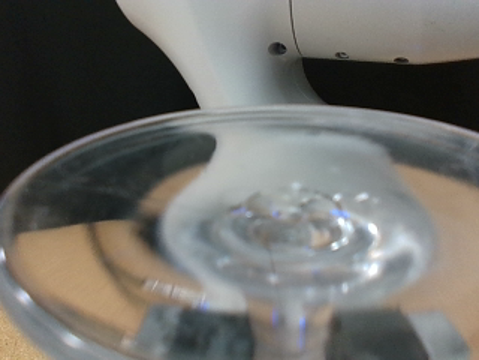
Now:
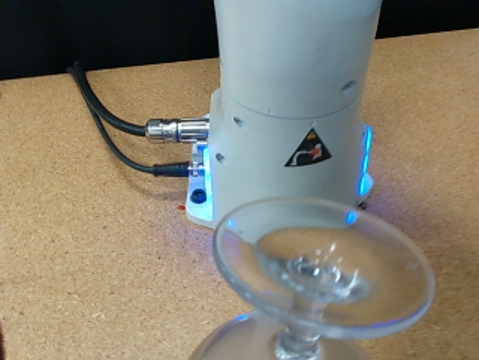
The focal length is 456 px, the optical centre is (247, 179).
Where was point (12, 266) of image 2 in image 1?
out of view
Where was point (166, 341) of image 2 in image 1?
out of view
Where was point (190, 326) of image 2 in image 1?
out of view
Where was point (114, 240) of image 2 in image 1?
out of view
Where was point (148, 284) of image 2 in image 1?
out of view
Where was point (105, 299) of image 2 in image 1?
out of view
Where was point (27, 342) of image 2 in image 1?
out of view
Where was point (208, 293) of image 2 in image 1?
out of view
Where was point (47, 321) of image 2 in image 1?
out of view
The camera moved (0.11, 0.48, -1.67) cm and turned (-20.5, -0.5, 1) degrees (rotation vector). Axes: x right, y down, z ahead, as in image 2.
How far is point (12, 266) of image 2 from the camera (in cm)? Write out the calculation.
Same point in image 1: out of view, so can't triangulate
Estimated depth ≈ 40.0 cm
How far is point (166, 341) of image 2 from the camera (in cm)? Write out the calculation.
Same point in image 1: out of view, so can't triangulate
Estimated depth ≈ 35.1 cm
